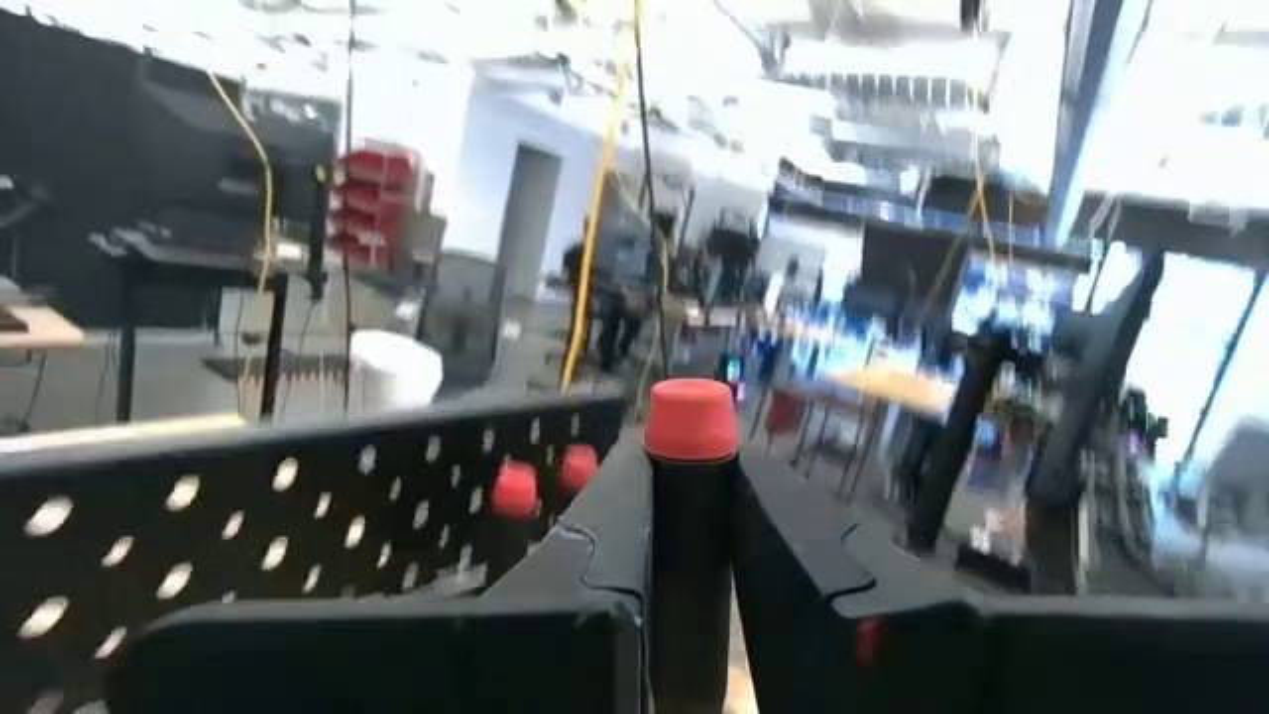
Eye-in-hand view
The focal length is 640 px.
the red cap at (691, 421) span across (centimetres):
1.3
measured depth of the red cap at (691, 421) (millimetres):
95
